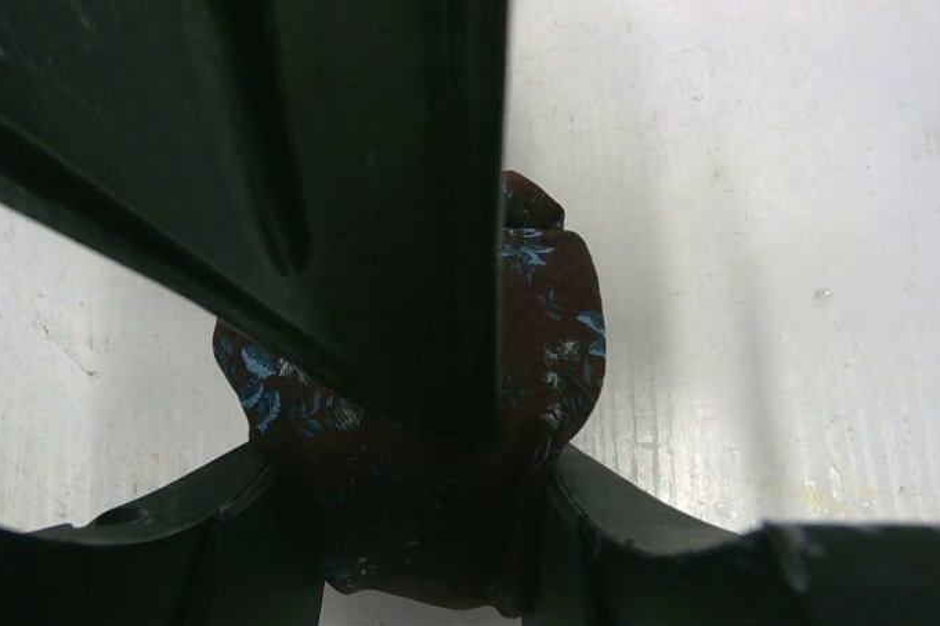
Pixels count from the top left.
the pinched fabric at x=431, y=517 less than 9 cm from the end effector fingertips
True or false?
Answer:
true
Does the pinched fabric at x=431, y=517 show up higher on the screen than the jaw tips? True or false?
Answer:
false
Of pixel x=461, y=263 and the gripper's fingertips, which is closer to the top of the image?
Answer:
pixel x=461, y=263
